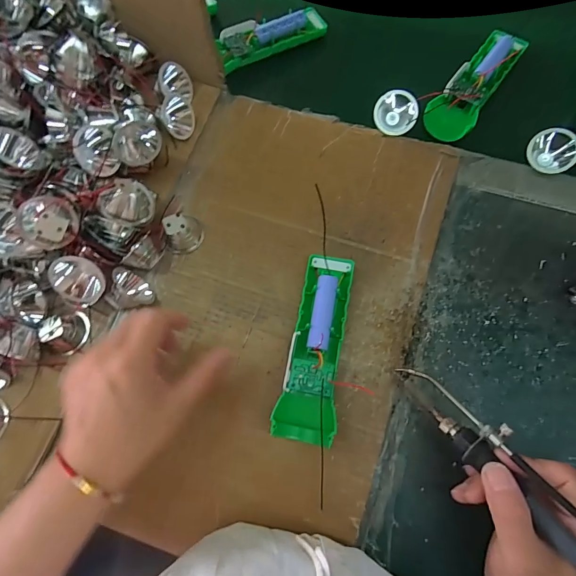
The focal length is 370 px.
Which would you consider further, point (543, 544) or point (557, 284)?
point (557, 284)

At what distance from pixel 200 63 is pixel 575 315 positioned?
43.2 cm

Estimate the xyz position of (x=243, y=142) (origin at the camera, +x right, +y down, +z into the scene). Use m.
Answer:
(-0.048, -0.156, 0.394)

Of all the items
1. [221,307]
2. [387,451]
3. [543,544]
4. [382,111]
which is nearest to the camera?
[543,544]

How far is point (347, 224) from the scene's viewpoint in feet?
1.189

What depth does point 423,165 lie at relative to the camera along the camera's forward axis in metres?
0.365

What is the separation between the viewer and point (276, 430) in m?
0.292

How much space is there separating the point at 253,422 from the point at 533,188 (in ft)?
1.117

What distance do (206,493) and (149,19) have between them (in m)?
0.444

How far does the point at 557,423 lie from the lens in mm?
305

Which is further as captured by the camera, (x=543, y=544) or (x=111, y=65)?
(x=111, y=65)

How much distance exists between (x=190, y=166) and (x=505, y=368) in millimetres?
359

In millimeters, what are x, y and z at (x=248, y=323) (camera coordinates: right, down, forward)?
(-37, 33, 344)

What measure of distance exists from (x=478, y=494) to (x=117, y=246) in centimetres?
35.4

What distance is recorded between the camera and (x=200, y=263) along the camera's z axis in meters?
0.364

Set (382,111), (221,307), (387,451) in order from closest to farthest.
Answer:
(387,451) → (221,307) → (382,111)

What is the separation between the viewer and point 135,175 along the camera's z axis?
1.199 feet

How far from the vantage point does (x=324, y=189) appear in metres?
0.372

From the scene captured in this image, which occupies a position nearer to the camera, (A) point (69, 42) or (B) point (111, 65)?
(A) point (69, 42)

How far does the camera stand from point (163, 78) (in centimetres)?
37.4

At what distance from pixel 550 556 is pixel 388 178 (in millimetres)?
312

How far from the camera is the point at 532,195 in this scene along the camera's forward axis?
34.9 cm

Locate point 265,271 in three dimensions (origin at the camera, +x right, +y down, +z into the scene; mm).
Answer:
(-22, -16, 358)
